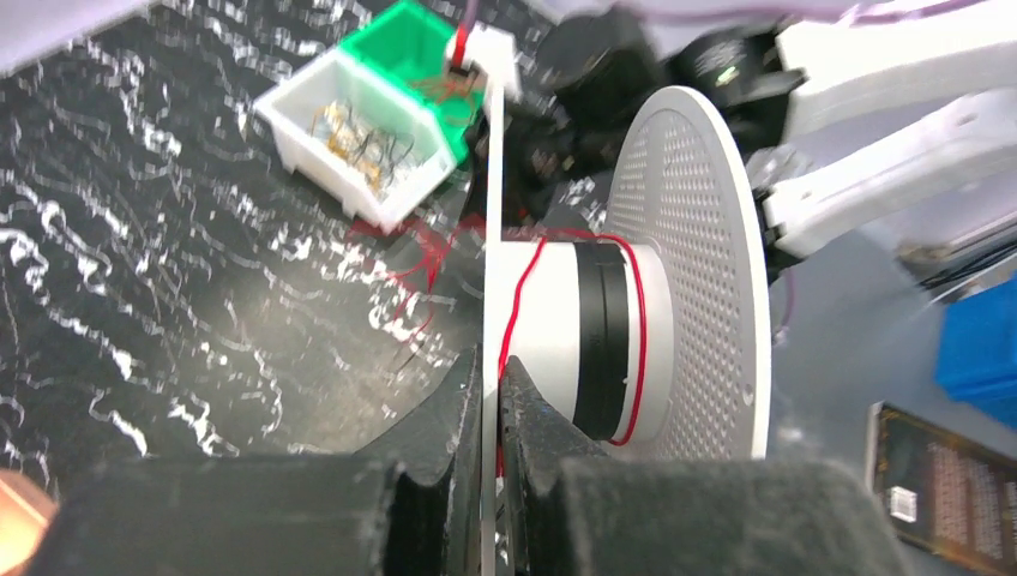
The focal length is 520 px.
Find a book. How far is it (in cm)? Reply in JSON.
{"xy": [940, 479], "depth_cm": 58.0}
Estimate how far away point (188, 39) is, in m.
0.634
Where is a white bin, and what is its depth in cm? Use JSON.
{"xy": [334, 78], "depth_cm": 58.6}
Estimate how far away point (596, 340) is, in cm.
17.2
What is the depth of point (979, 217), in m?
0.660
